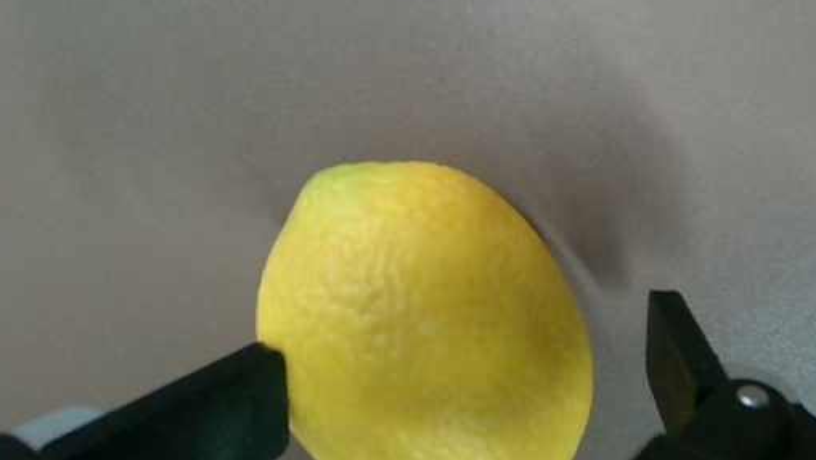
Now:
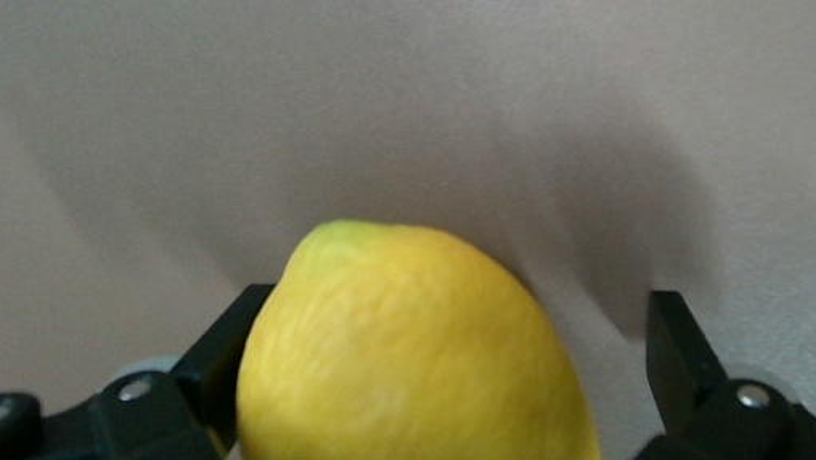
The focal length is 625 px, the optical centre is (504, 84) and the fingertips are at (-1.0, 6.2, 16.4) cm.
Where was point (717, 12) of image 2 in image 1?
[734, 8]
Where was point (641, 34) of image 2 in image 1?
[664, 28]
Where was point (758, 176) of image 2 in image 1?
[770, 159]
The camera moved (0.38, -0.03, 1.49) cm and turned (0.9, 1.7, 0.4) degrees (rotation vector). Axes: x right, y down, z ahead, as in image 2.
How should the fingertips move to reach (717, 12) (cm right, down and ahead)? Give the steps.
In image 1: (734, 8)
Lens distortion: small
Without the rotation = (734, 8) rotated by (-0.9, -1.7, -0.4) degrees = (712, 17)
Parallax in x = 712 - 717 = -5 px, too small to triangulate
Depth by eye ≈ 14.8 cm
Right of the camera = (x - centre x) · depth / focal length = (717 - 504) · 14.8 / 625 = 5.0 cm
Down from the camera = (y - centre y) · depth / focal length = (12 - 84) · 14.8 / 625 = -1.7 cm
Offset = (right, down, depth) - fingertips = (5.0, -1.7, 14.8) - (-1.0, 6.2, 16.4) = (6.0, -7.9, -1.6) cm
Between the fingers? no
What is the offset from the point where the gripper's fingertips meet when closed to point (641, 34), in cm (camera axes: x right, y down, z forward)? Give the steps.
In image 1: (664, 28)
Lens distortion: small
Without the rotation = (664, 28) rotated by (-0.9, -1.7, -0.4) degrees = (644, 37)
Parallax in x = 644 - 641 = 3 px, too small to triangulate
Depth by eye ≈ 14.9 cm
Right of the camera = (x - centre x) · depth / focal length = (641 - 504) · 14.9 / 625 = 3.3 cm
Down from the camera = (y - centre y) · depth / focal length = (34 - 84) · 14.9 / 625 = -1.2 cm
Offset = (right, down, depth) - fingertips = (3.3, -1.2, 14.9) - (-1.0, 6.2, 16.4) = (4.3, -7.4, -1.5) cm
Between the fingers? no
